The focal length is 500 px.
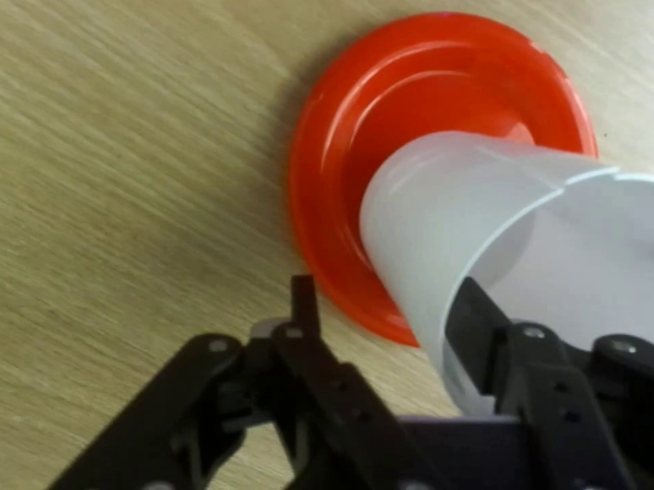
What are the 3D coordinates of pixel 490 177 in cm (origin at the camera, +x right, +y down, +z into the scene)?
(4.5, -1.9, 14.2)

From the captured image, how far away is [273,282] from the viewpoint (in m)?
0.198

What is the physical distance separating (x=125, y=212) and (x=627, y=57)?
230mm

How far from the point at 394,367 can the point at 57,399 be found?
0.132 metres

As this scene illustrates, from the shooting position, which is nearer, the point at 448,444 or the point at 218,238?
the point at 448,444

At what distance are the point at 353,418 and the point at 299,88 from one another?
5.72 inches

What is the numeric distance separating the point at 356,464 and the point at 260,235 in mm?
130

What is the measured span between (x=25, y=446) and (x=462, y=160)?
18.4 centimetres

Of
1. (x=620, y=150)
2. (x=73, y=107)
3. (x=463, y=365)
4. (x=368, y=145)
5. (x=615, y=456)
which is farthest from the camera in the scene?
(x=620, y=150)

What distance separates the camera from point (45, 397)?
178 mm

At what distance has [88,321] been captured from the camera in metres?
0.180

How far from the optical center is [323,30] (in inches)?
7.86

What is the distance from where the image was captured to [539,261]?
20.1 centimetres

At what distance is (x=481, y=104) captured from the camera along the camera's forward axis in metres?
0.213

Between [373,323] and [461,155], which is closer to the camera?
[461,155]

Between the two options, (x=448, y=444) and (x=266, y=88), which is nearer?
(x=448, y=444)

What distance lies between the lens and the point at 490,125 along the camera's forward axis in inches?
8.50

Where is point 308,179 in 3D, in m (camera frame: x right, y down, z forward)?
(-0.007, -0.026, 0.195)

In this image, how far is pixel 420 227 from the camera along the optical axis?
0.498 feet

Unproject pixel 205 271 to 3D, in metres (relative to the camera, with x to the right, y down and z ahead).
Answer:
(-0.047, 0.010, 0.190)

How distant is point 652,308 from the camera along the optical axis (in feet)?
0.540

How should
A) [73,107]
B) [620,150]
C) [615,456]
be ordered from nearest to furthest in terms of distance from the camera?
[615,456] → [73,107] → [620,150]
